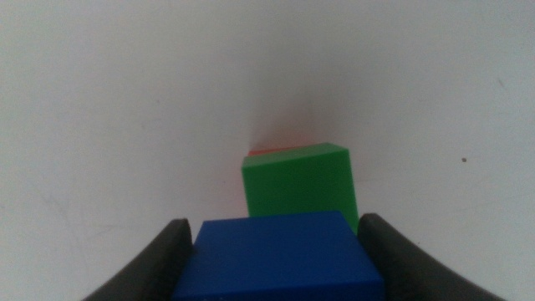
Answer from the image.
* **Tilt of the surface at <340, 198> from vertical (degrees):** 69°
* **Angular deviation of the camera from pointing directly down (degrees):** 7°
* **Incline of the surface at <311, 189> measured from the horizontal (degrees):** 4°
